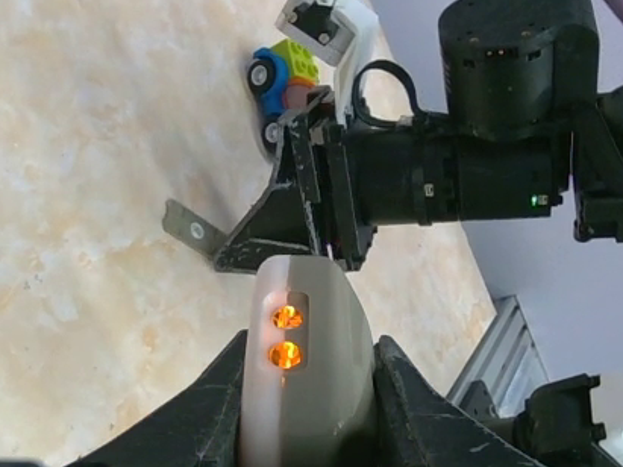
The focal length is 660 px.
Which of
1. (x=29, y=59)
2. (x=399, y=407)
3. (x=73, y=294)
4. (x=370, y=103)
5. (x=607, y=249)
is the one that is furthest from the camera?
(x=607, y=249)

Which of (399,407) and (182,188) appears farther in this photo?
(182,188)

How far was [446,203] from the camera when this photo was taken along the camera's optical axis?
1.175ft

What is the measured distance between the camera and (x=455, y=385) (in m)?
0.672

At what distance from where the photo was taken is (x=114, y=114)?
1.323 feet

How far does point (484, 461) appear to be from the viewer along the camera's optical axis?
0.077m

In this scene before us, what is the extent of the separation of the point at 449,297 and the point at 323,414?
2.116ft

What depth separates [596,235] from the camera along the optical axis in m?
0.329

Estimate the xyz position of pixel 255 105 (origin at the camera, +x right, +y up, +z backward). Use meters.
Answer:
(-0.045, 0.102, -0.528)

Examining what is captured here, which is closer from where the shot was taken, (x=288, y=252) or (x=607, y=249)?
(x=288, y=252)

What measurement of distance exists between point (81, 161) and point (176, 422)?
308 mm

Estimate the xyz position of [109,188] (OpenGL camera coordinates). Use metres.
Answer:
(-0.117, 0.026, -0.383)

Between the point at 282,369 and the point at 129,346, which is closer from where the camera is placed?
the point at 282,369

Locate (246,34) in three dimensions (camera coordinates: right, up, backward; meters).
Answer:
(-0.054, 0.164, -0.549)

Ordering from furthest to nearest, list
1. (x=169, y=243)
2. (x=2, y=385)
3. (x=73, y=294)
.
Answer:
(x=169, y=243)
(x=73, y=294)
(x=2, y=385)

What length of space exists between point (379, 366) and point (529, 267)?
0.791m

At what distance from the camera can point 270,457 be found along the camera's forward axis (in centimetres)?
9.2

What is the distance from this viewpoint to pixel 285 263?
11.8 cm

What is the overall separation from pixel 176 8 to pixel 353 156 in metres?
0.215

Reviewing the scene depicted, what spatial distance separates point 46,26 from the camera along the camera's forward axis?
0.381m

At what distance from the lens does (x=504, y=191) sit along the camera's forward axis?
1.130 feet

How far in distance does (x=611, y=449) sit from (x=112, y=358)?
0.390m

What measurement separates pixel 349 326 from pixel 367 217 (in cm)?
26.8
